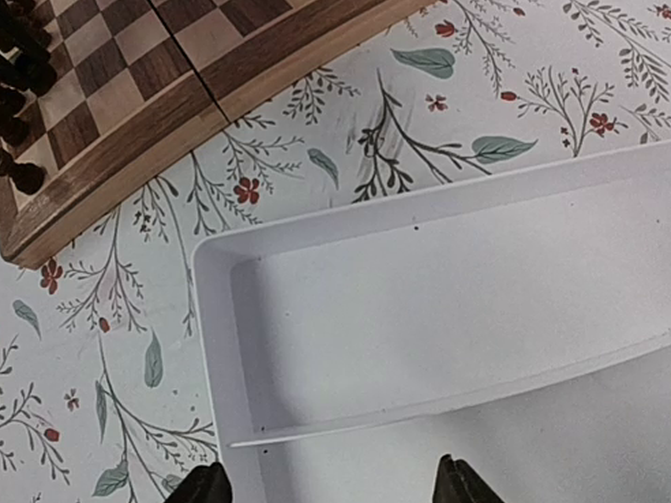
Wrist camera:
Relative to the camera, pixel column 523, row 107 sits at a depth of 21.2 cm.
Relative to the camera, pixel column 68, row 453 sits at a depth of 19.9 cm.
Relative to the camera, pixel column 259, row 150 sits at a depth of 22.4 cm.
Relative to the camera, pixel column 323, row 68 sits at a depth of 23.1 cm.
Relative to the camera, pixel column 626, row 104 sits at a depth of 20.5 cm.
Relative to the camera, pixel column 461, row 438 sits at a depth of 17.8 cm.
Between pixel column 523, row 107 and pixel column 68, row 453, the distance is 29.2 cm.
